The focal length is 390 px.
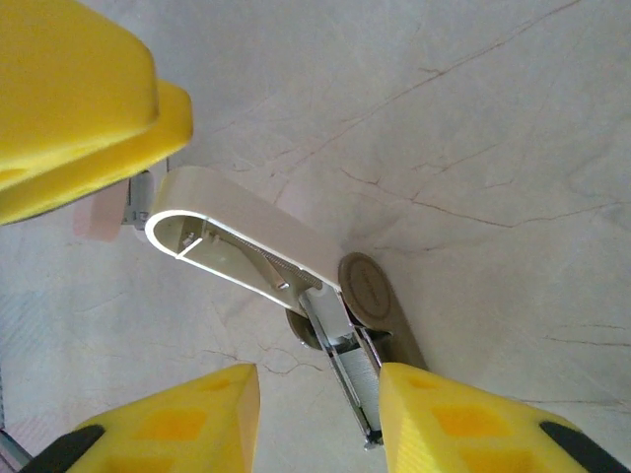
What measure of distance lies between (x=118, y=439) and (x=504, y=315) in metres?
0.100

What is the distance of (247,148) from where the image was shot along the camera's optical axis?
0.173m

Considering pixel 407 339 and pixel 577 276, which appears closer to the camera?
pixel 577 276

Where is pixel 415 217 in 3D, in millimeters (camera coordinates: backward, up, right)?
(-126, 7, 34)

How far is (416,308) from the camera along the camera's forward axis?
0.417 ft

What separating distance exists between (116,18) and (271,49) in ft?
0.473

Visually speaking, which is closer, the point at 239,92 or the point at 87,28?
the point at 87,28

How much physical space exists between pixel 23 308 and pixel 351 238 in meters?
0.399

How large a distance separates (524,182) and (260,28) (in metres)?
0.124

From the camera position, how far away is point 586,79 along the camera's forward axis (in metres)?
0.096

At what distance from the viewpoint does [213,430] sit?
0.062 meters

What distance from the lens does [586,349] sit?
99mm

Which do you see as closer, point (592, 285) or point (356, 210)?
point (592, 285)

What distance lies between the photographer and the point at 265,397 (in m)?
0.174

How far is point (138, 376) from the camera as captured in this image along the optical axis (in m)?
0.246

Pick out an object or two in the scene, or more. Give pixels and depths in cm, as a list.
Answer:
- stapler [247,237]: 9.6 cm

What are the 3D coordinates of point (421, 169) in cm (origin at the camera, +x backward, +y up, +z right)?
(-12.4, 2.2, 3.5)

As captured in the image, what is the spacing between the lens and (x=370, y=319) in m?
0.115
